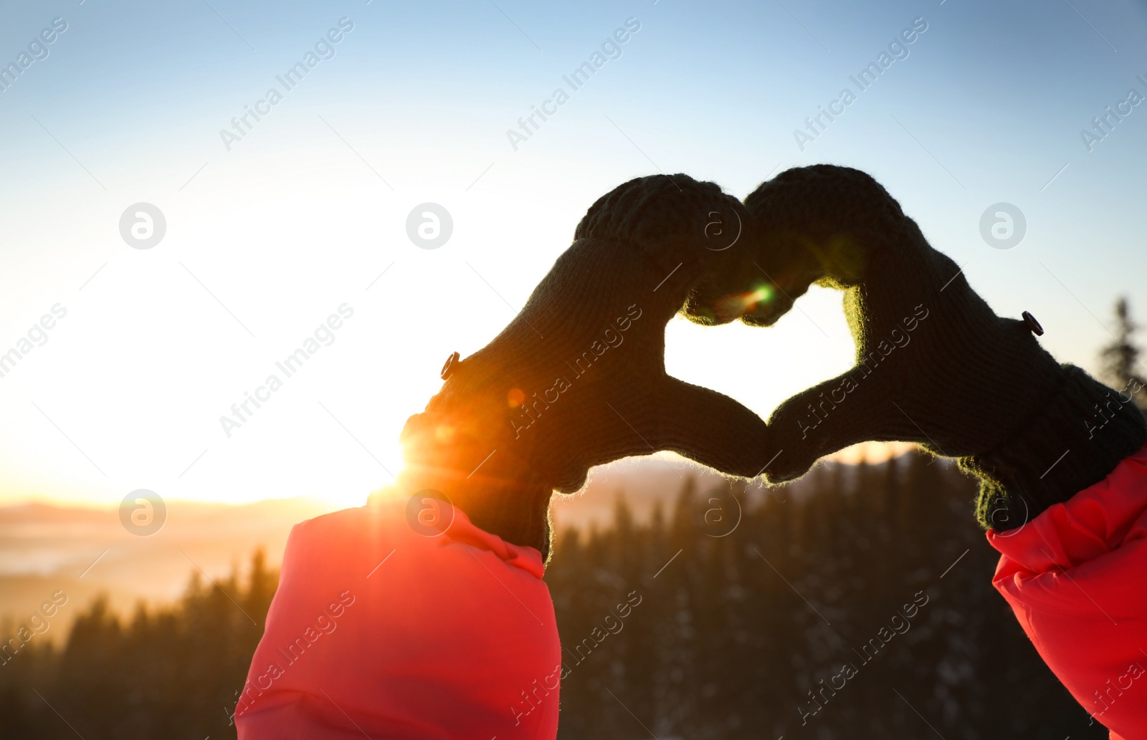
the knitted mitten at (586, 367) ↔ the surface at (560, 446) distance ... 38 mm
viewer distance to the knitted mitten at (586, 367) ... 368 mm
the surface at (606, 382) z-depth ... 367 mm
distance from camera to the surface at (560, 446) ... 364 mm
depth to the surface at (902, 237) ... 384 mm
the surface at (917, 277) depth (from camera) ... 383 mm
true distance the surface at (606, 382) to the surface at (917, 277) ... 157 mm
